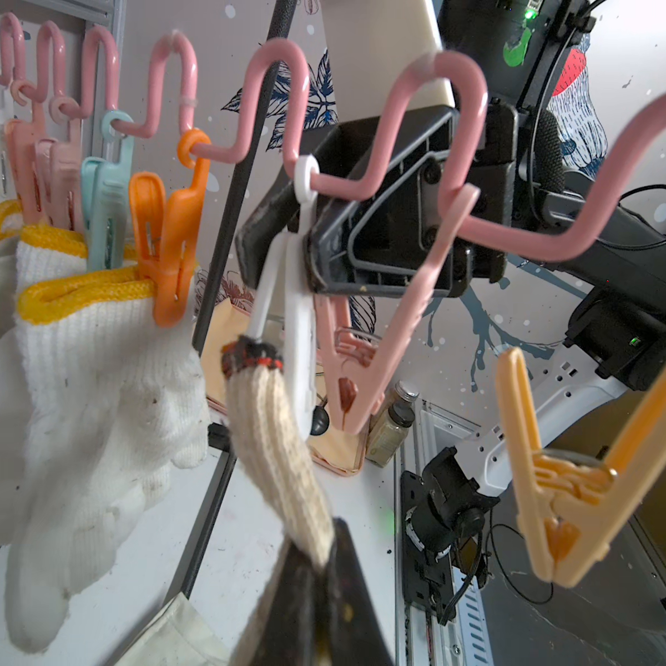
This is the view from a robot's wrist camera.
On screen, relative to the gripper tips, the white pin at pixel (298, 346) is higher.
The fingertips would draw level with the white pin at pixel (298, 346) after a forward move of 1.2 inches.
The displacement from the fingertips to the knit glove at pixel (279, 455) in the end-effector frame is 0.3 inches left, 1.1 inches up and 0.1 inches back.
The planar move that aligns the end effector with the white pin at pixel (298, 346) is 0.2 inches left and 1.4 inches up.
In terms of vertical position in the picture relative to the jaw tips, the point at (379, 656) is further down.
